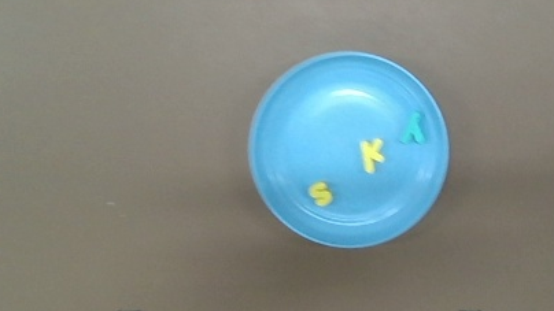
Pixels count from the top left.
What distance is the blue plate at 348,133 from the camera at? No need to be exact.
~55 centimeters
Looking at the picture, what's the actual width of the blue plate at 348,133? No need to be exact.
~20 centimeters
